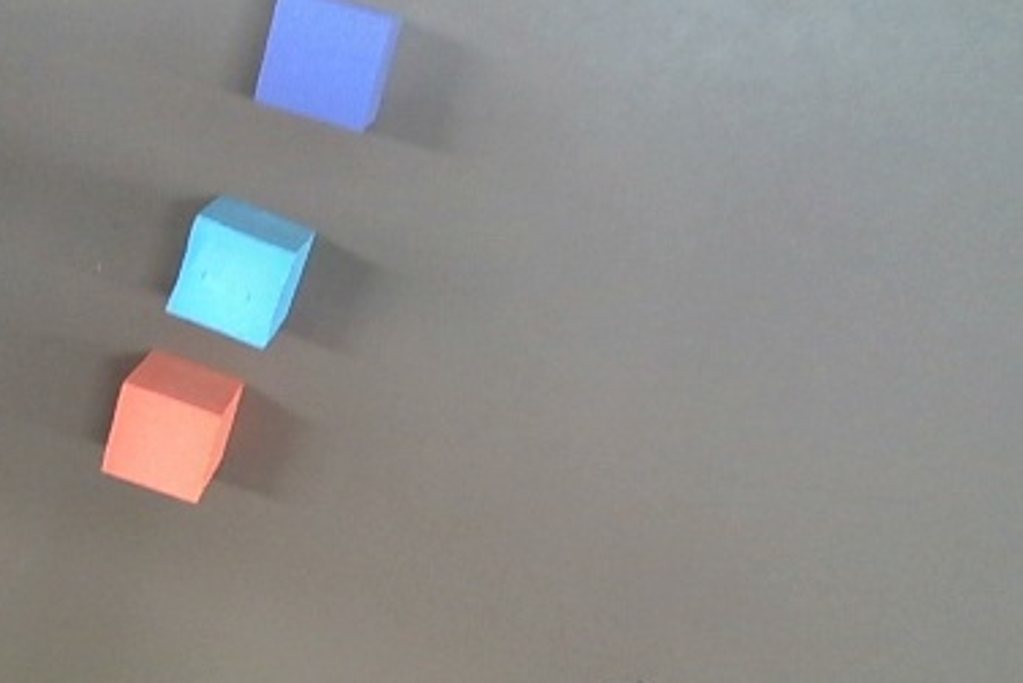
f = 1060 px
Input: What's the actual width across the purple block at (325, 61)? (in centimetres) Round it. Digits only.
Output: 7
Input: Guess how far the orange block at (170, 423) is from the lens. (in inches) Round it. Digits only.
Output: 25
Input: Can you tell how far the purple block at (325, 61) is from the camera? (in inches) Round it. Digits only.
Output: 22
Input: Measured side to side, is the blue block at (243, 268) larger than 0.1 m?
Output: nope
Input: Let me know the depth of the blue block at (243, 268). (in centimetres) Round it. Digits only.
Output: 59
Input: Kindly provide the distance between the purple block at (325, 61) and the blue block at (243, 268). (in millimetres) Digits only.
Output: 122
